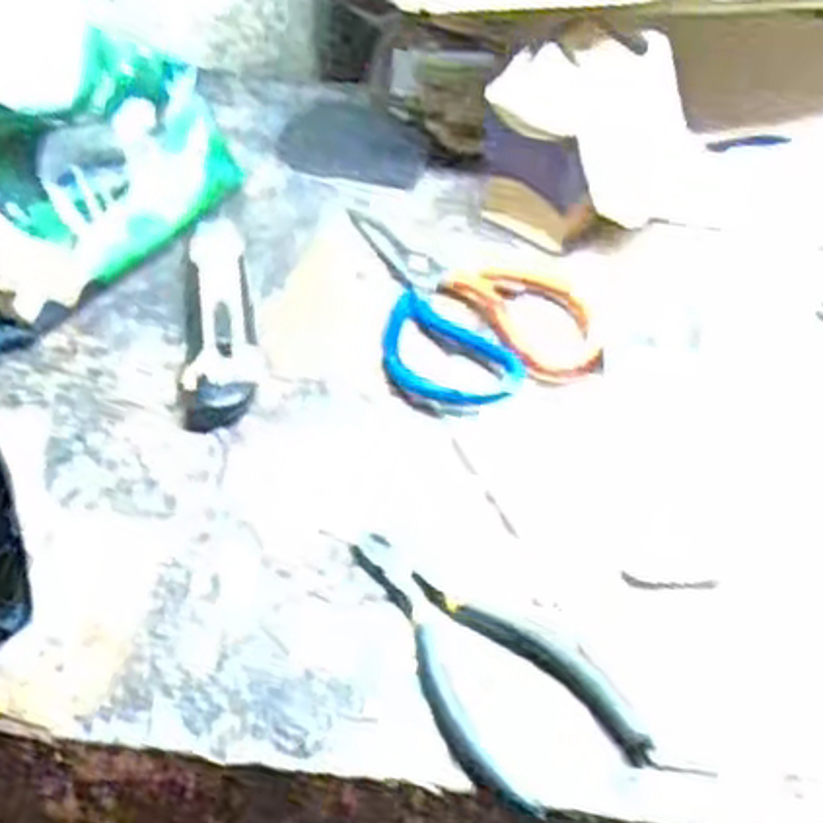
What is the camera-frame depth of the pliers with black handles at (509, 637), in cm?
53.4
